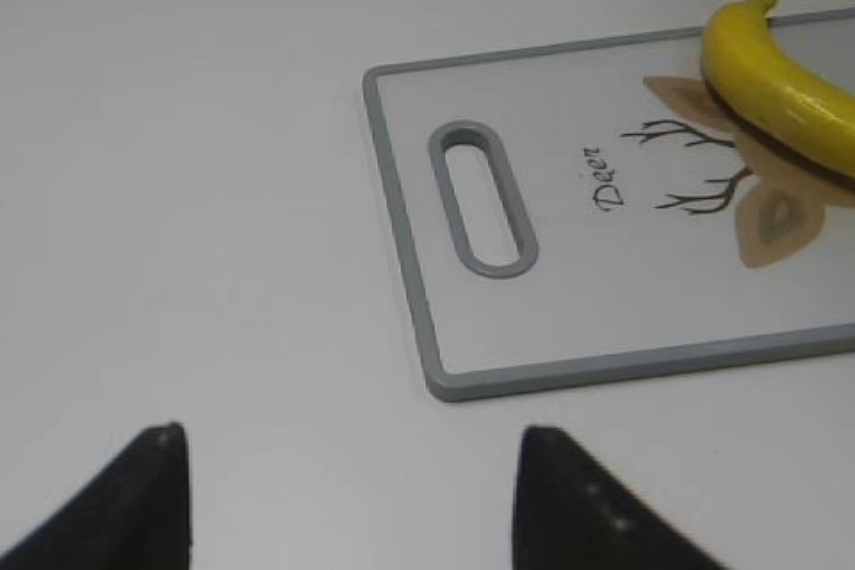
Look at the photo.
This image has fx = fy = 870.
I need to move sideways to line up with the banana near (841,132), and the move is 0.239 meters right.
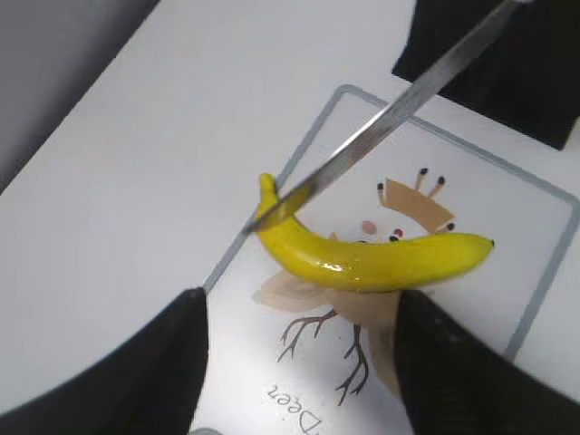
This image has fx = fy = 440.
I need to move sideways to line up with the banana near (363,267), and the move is 0.047 meters right.
